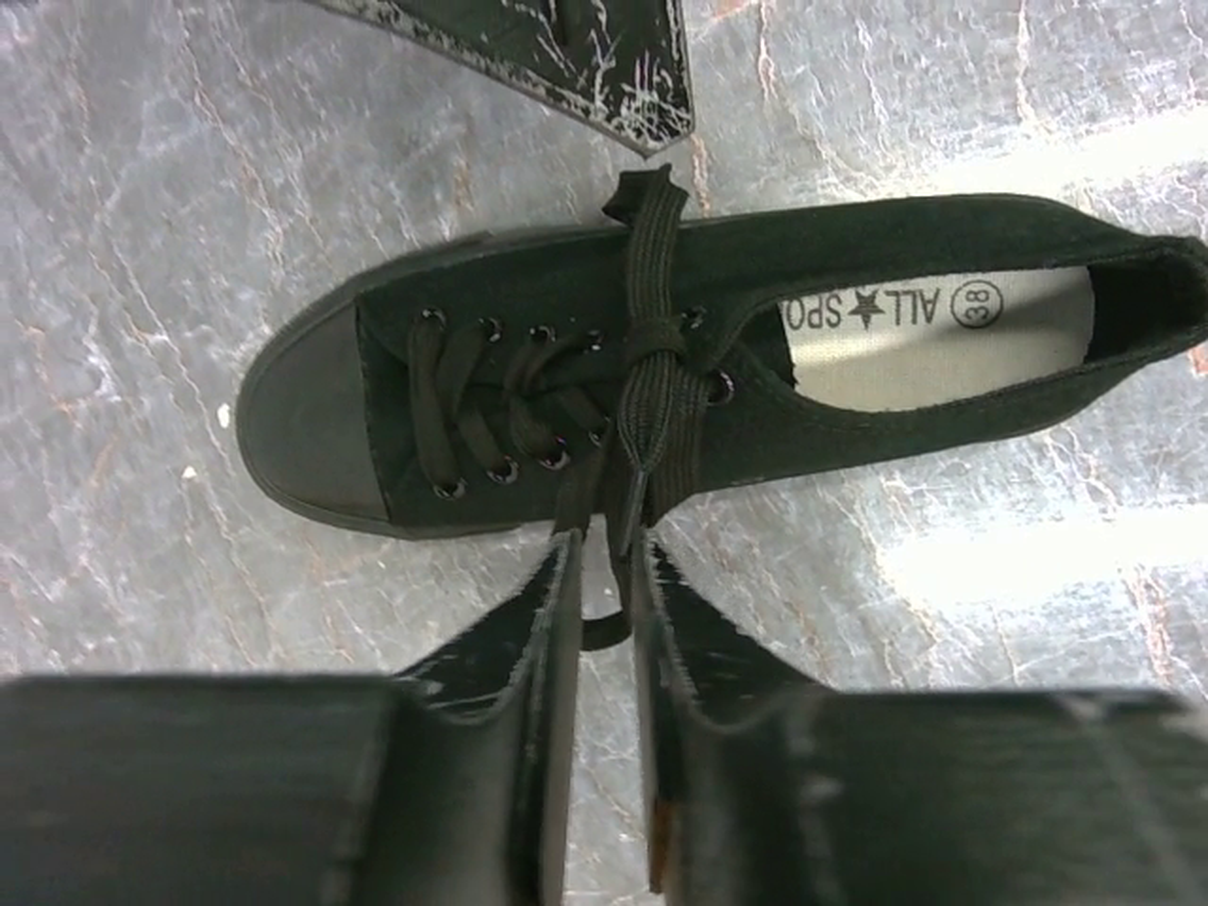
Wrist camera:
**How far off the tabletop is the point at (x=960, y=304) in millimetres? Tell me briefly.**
Its height is 19 mm.

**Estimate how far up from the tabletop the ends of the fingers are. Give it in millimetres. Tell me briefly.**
I'd estimate 92 mm.

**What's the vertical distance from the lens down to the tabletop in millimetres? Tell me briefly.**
It's 235 mm up.

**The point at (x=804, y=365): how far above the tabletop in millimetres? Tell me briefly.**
It's 19 mm up.

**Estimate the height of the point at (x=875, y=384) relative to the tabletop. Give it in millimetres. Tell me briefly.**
Its height is 19 mm.

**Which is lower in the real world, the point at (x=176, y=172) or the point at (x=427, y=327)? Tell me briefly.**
It's the point at (x=176, y=172).

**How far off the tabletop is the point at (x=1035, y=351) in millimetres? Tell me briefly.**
Its height is 22 mm.

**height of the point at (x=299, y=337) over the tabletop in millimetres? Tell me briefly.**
Its height is 41 mm.

